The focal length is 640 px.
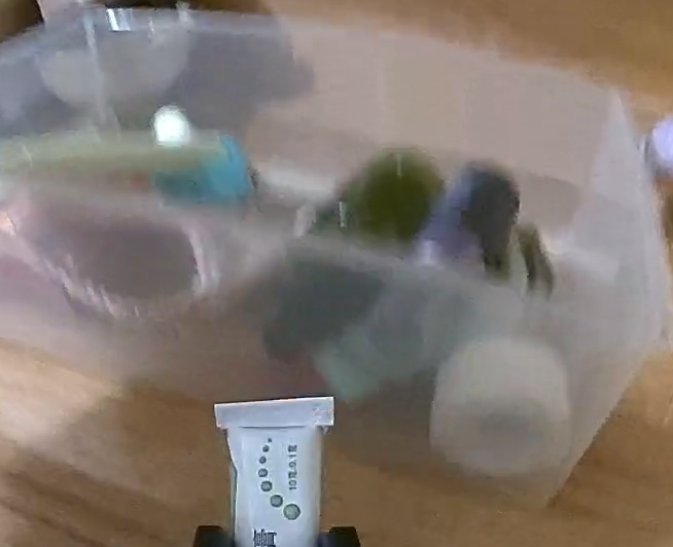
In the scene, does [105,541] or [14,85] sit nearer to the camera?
[105,541]

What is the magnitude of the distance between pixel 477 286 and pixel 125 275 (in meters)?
0.092

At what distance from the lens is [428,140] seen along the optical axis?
281 millimetres

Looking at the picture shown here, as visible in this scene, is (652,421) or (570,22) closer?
(652,421)

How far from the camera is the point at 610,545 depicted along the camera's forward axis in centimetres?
16.1

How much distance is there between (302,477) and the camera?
11.9 centimetres

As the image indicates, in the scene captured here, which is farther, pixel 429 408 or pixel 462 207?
pixel 462 207

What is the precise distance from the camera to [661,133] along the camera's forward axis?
244 mm

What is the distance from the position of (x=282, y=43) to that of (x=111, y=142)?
0.100 meters

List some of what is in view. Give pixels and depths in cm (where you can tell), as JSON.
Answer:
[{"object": "bin", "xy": [610, 194]}, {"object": "white ointment tube", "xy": [276, 523], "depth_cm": 11.2}]

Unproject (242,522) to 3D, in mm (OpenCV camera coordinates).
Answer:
(-17, 46, 111)

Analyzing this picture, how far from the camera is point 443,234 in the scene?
7.59 inches

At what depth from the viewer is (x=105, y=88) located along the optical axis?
0.312 meters

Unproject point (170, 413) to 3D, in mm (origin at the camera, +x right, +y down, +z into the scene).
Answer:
(-52, 43, 190)

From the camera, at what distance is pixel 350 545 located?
0.106 meters

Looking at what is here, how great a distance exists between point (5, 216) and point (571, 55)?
31.0cm

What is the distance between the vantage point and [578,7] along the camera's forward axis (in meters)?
0.321

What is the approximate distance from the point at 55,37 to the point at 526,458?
26.9cm
